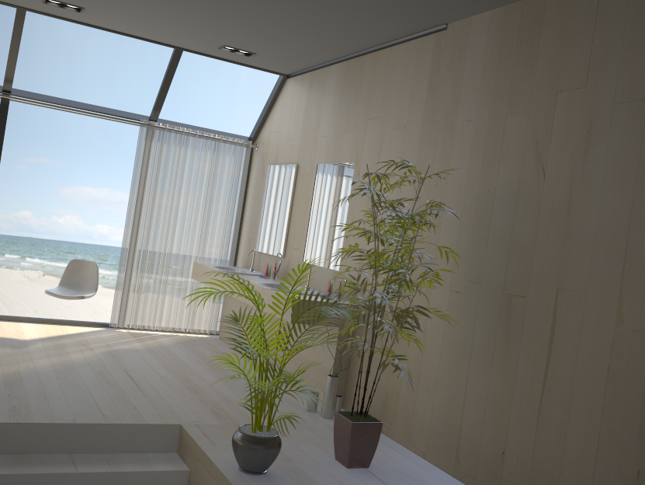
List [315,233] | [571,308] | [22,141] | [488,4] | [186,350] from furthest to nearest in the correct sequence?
1. [22,141]
2. [186,350]
3. [315,233]
4. [488,4]
5. [571,308]

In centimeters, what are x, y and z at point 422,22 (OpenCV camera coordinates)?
(67, -147, 459)

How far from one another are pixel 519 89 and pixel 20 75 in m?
14.5

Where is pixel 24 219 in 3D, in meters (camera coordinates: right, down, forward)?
(-6.96, -0.53, 15.81)

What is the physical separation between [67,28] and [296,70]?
11490 mm

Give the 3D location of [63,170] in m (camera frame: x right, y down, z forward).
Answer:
(-6.15, -1.70, 16.06)

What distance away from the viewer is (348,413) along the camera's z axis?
3.95m

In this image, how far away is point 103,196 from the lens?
1641 centimetres

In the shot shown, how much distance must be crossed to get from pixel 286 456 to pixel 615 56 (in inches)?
106

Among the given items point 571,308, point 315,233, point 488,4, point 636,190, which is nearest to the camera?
point 636,190

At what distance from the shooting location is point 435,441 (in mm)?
4166

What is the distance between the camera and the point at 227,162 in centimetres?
717

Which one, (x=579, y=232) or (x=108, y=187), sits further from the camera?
(x=108, y=187)

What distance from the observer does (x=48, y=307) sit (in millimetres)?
16169

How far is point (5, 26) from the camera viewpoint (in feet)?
50.1

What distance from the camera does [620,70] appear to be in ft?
10.8

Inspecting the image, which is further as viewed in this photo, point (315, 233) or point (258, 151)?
point (258, 151)

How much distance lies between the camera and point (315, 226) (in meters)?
5.88

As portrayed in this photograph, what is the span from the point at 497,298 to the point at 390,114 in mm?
1779

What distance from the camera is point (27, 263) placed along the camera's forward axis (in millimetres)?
15898

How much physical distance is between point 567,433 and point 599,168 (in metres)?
1.27

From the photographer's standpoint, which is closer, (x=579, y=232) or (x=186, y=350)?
(x=579, y=232)

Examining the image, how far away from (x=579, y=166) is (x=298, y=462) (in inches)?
84.6
